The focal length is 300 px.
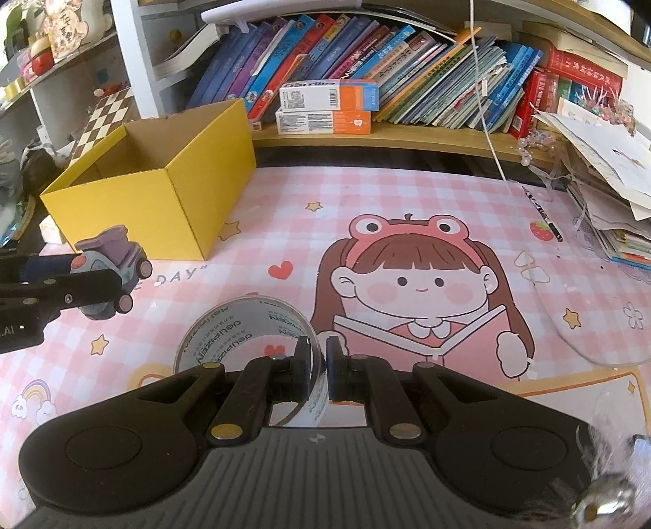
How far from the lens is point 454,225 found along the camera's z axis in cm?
33.2

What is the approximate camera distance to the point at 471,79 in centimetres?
37.1

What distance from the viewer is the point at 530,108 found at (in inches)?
14.50

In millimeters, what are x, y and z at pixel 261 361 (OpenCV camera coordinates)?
(-17, 29, 94)

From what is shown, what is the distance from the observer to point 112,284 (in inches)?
5.65

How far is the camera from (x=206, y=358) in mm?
155

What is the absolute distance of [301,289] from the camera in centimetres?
28.3

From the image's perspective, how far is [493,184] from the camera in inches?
15.47

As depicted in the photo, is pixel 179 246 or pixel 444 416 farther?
pixel 179 246

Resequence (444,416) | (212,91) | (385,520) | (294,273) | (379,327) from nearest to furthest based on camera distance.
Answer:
1. (385,520)
2. (444,416)
3. (379,327)
4. (294,273)
5. (212,91)

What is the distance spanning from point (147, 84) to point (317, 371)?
1.603 feet

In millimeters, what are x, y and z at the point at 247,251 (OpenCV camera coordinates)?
(-74, -22, 326)

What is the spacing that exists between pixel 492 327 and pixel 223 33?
1.763 ft

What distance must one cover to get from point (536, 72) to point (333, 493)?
583 mm

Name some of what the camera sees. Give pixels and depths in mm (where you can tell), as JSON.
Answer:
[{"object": "yellow box", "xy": [134, 212], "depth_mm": 274}, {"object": "clear tape roll", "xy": [228, 338]}, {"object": "car", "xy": [118, 252], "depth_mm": 167}, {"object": "mat", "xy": [285, 212], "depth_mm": 370}]

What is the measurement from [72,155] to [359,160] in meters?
0.550

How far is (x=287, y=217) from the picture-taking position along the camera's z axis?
36.2cm
